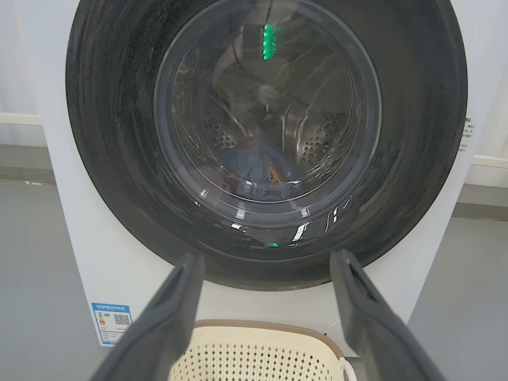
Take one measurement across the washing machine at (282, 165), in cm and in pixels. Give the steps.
Actual span ≈ 56.7 cm
Edge pixels: (53, 165), (468, 165)
Span in pixels = 468 - 53 = 415 px
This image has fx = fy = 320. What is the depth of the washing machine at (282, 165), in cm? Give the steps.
Distance = focal length · actual span / span in pixels = 320 · 56.7 / 415 = 43.7 cm
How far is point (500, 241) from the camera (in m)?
1.10
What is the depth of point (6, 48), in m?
1.00
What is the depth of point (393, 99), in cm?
38.2
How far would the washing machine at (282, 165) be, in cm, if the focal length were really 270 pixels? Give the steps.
Distance = focal length · actual span / span in pixels = 270 · 56.7 / 415 = 36.9 cm
